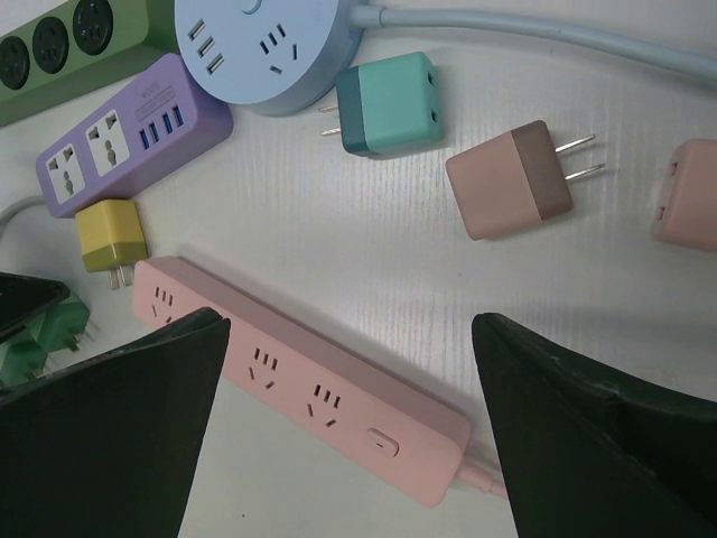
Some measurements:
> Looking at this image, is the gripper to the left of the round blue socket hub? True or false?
false
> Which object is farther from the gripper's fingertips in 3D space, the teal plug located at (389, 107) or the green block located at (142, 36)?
the green block
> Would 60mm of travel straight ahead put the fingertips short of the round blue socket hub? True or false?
true
